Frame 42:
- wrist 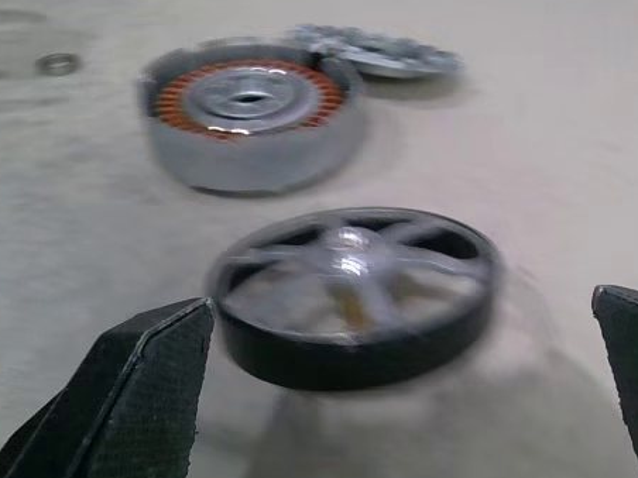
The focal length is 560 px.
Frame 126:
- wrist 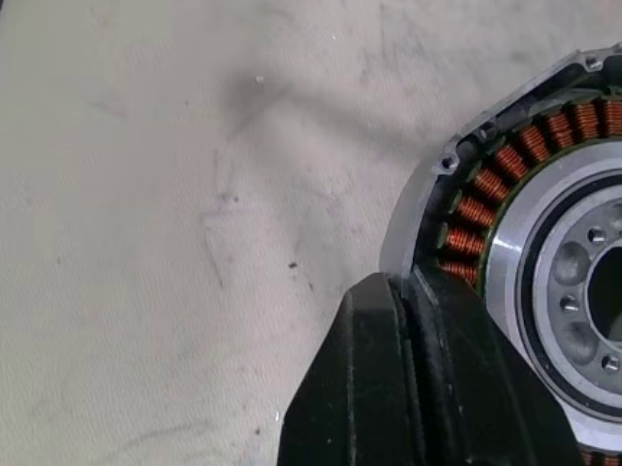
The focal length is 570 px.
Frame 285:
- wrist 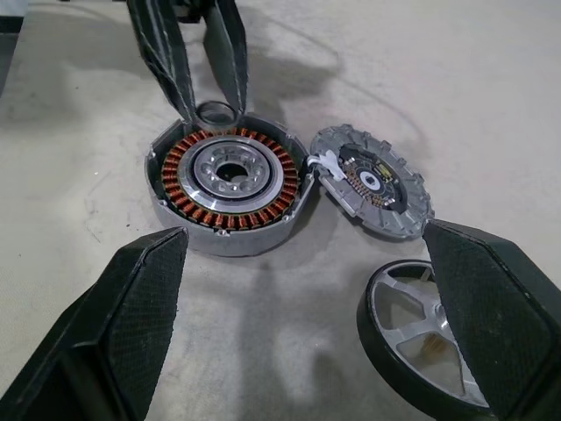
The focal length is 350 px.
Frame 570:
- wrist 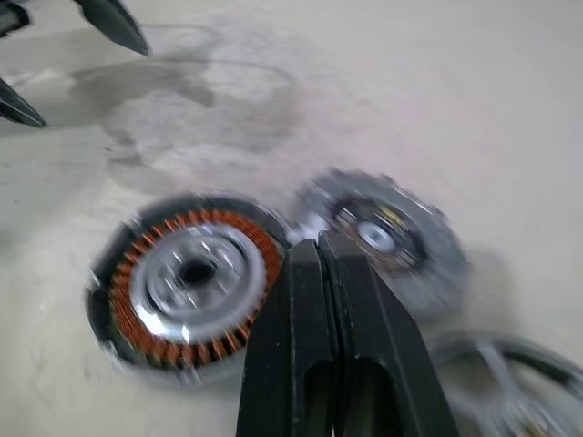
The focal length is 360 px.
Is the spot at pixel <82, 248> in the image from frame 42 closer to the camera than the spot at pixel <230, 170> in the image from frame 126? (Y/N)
N.
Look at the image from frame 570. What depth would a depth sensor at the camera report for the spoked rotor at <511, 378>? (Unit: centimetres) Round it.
13
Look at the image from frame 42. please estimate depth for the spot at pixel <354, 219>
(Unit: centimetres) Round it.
15
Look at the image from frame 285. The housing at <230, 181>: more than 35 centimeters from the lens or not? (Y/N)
N.
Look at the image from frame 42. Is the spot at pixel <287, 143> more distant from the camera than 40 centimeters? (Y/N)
N.
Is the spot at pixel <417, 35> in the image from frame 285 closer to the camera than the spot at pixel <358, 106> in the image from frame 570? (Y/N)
N.
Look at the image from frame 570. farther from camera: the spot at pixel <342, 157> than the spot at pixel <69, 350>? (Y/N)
Y.
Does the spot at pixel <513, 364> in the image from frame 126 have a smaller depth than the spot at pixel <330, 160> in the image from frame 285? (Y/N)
Y.
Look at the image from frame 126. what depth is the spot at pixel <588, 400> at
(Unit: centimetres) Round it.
10
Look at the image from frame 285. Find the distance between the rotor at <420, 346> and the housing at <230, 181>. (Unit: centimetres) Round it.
13
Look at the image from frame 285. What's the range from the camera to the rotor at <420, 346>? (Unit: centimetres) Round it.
18
